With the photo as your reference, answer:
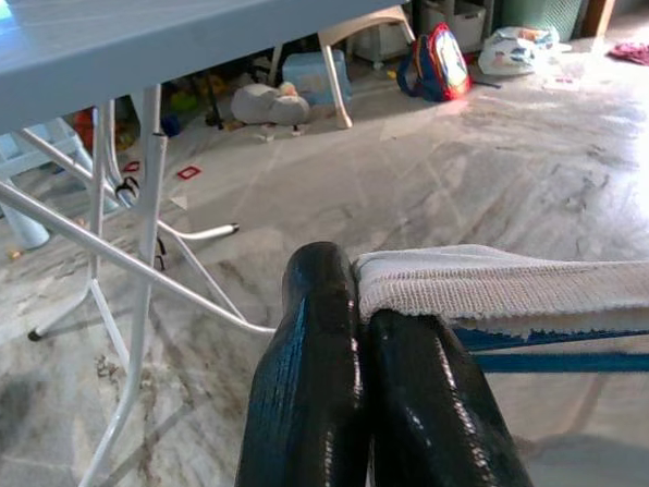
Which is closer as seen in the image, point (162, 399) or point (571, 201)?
point (162, 399)

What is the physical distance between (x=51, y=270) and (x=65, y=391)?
18.37 inches

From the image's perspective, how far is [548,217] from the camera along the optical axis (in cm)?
122.7

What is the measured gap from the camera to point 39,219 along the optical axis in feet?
1.875

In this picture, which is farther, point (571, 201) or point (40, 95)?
point (571, 201)

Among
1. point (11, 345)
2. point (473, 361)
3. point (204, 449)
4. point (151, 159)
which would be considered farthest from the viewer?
point (11, 345)

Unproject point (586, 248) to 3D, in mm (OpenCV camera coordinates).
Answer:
(667, 14, 1117)

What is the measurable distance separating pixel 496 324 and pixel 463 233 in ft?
3.886

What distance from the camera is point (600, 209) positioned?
1228mm

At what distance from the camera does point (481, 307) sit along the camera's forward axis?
7.2cm

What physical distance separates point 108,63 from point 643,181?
4.817ft

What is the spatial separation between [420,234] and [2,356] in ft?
3.600

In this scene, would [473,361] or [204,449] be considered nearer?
[473,361]

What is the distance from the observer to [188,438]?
2.792 feet

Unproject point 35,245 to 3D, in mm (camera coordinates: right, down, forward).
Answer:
(-896, 7, 1359)

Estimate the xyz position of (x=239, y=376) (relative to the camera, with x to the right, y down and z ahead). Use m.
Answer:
(-0.182, 0.284, 0.942)

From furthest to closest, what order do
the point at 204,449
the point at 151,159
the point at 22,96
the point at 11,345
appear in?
the point at 11,345
the point at 204,449
the point at 151,159
the point at 22,96

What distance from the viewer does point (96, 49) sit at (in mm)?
343

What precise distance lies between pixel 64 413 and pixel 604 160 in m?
1.645

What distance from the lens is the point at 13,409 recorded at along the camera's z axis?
3.089 feet

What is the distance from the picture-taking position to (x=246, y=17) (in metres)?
0.403

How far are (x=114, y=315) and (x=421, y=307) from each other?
46.93 inches

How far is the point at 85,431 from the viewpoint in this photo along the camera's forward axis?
0.882m
